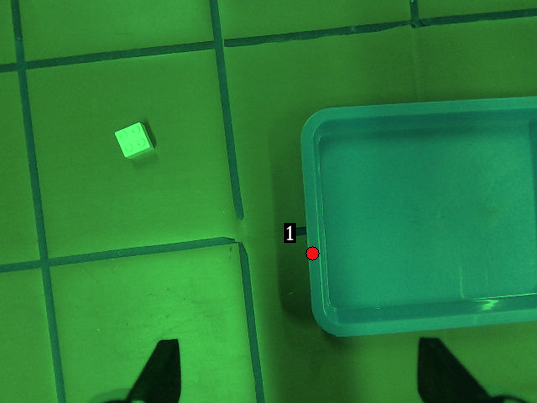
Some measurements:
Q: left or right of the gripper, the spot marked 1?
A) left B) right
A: B)
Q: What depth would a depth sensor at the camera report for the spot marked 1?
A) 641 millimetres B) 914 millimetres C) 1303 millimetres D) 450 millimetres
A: D)
